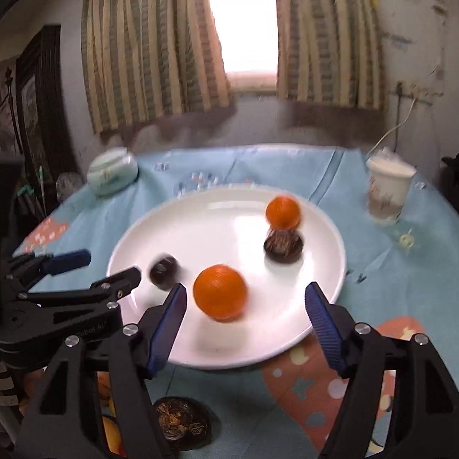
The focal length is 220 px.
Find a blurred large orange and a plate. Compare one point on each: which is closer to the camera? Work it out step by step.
Blurred large orange: at (220, 291), depth ≈ 16.6 cm
Plate: at (215, 233), depth ≈ 28.3 cm
Depths: 16.6 < 28.3
Closer: blurred large orange
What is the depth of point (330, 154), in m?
0.452
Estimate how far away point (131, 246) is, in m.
0.243
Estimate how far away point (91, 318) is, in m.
0.085
